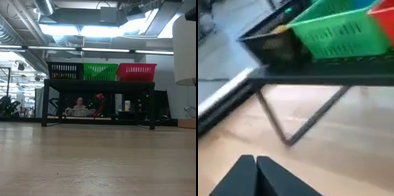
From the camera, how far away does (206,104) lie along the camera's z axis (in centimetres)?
82.3

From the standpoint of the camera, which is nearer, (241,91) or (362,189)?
(362,189)

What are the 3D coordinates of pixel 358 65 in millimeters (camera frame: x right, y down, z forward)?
(61, -33, 354)

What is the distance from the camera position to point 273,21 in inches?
20.09

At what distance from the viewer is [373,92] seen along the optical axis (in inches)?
22.39

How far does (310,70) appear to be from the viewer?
1.304 ft

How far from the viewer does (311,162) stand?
1.555 feet

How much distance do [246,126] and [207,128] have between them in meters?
0.116

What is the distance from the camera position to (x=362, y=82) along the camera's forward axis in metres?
0.333

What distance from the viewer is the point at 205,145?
2.154ft

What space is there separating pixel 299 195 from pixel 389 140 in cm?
39.5

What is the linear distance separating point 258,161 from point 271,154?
0.439 meters

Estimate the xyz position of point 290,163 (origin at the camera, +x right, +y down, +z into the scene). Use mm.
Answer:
(-10, 99, 491)

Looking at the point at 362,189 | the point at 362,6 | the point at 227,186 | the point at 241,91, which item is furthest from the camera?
the point at 241,91

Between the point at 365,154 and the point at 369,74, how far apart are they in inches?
6.02

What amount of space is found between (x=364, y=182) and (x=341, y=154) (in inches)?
2.71

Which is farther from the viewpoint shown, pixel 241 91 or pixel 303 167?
pixel 241 91

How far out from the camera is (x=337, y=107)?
571 millimetres

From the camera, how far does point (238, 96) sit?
77.2 cm

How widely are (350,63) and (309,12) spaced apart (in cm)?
9.1

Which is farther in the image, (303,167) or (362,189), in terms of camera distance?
(303,167)

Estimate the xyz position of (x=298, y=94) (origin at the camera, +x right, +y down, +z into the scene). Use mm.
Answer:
(1, -8, 679)

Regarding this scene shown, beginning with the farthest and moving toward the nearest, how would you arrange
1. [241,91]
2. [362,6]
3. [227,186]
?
1. [241,91]
2. [362,6]
3. [227,186]
